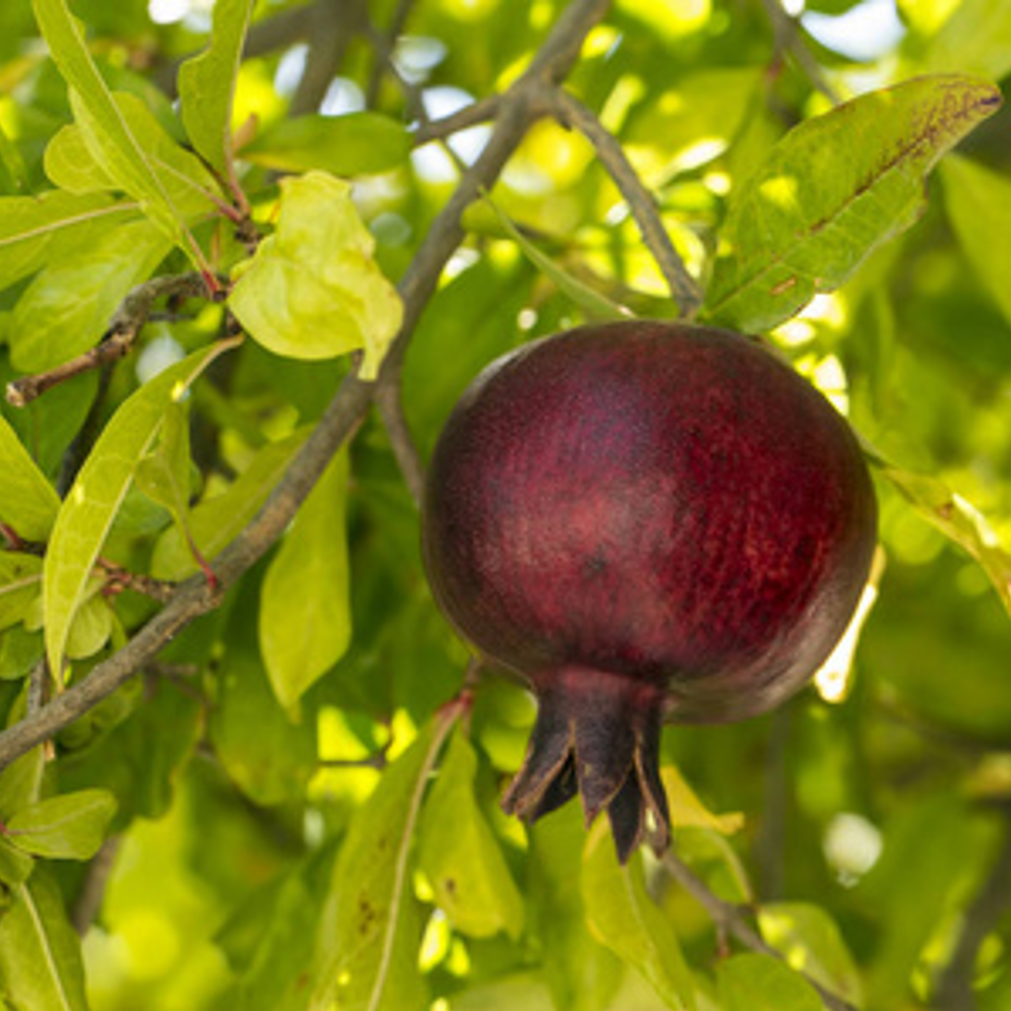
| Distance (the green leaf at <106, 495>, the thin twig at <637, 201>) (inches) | 4.8 |
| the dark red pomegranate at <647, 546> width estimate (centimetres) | 7.6 |
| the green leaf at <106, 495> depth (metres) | 0.444 |
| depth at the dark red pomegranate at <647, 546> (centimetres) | 44.6 |
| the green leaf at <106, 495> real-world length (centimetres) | 6.0 |
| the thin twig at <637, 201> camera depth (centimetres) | 49.9 |
